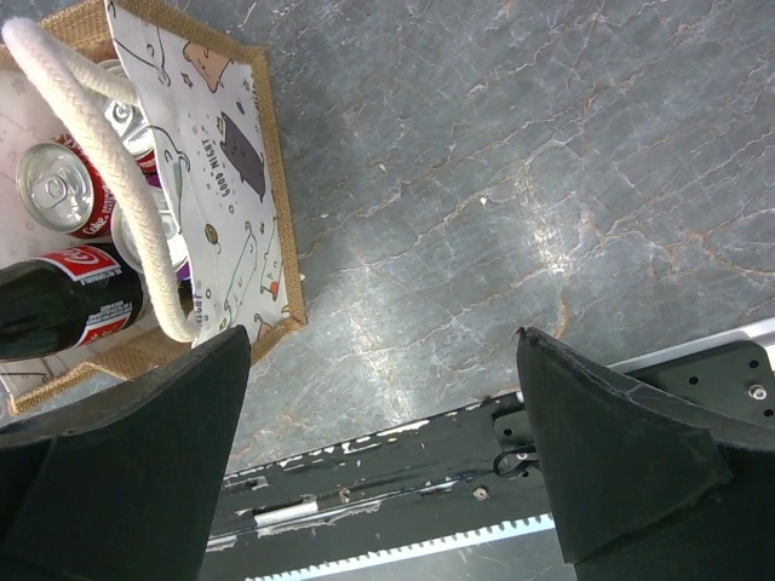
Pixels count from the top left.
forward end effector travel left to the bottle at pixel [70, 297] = 81mm
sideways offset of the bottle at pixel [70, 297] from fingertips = 174mm left
